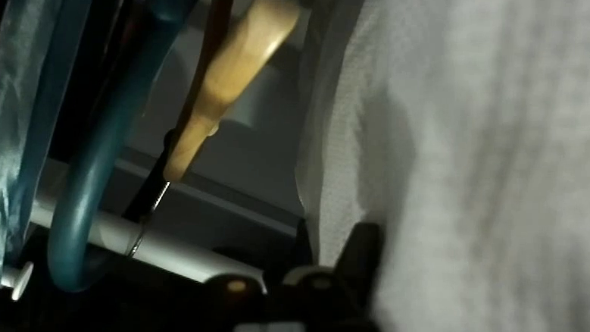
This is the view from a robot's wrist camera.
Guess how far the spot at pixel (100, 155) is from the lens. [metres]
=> Looks like 0.259 m.
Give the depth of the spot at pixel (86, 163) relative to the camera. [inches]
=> The camera is 10.2 in from the spot at pixel (86, 163).
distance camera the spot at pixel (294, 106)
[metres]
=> The depth is 0.649 m.
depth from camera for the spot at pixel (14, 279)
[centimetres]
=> It's roughly 24.6 cm from the lens.
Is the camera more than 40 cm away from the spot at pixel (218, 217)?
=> Yes.
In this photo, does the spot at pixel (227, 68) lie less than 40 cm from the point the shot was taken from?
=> Yes.
